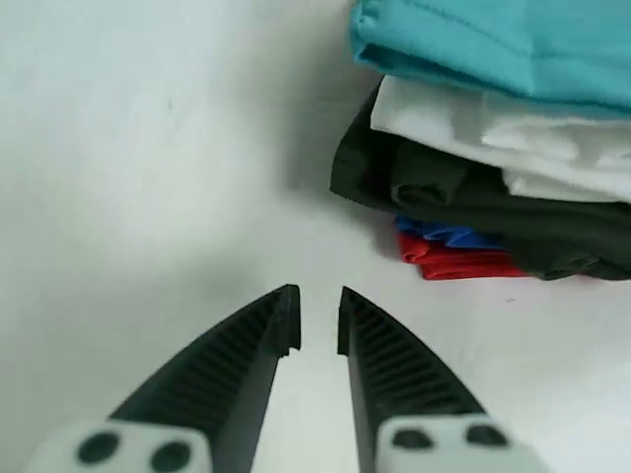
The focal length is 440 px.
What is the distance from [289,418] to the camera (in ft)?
0.56

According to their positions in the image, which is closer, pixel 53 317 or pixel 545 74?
pixel 545 74

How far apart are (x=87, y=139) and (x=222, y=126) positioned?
0.195 ft

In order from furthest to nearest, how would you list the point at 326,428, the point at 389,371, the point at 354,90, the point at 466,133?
1. the point at 354,90
2. the point at 326,428
3. the point at 466,133
4. the point at 389,371

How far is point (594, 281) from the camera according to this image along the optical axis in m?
0.19

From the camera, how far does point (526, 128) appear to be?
11.5 cm

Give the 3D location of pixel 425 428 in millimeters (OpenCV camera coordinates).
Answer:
(17, 33, 77)

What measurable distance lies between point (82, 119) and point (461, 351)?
0.634 ft

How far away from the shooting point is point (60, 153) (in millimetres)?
197

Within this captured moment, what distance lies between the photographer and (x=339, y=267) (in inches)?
7.39

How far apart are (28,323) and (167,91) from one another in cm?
11.5

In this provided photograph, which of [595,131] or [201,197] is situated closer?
[595,131]

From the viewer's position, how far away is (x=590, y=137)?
0.11m

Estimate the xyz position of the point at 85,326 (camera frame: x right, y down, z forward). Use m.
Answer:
(-0.096, 0.036, 0.178)

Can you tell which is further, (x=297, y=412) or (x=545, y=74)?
(x=297, y=412)

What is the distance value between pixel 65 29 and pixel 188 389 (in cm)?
20.5

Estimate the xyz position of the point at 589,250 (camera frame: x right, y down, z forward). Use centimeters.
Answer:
(8.0, 0.4, 13.6)

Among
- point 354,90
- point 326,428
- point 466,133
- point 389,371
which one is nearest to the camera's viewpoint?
point 389,371

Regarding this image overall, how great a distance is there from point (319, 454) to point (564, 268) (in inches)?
4.32

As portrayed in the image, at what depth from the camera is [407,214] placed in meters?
0.15

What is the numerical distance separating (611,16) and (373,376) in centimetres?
11.5

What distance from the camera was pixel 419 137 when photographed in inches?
5.08

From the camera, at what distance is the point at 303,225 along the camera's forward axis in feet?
0.63
